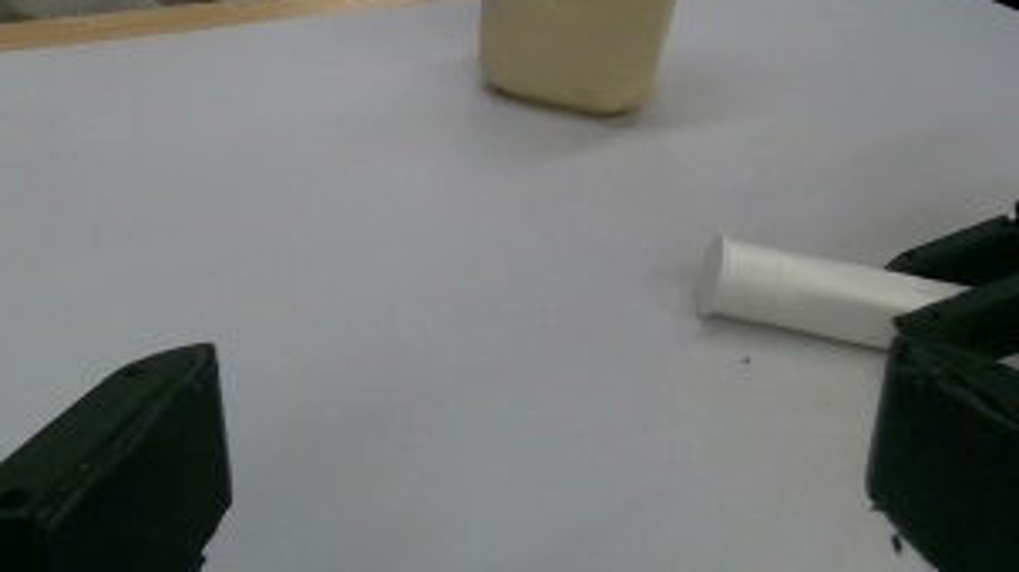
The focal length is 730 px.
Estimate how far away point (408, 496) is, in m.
0.19
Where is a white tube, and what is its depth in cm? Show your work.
Pixel: (835, 301)
Endpoints: (703, 273), (900, 314)
Size in pixels = sqrt((900 - 703)**2 + (314 - 273)**2) = 201 px
Actual size ~ 6.2 cm
Depth = focal length * actual size / size in pixels = 730 * 6.2 / 201 = 22.5 cm
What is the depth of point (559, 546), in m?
0.18
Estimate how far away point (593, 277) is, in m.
0.26
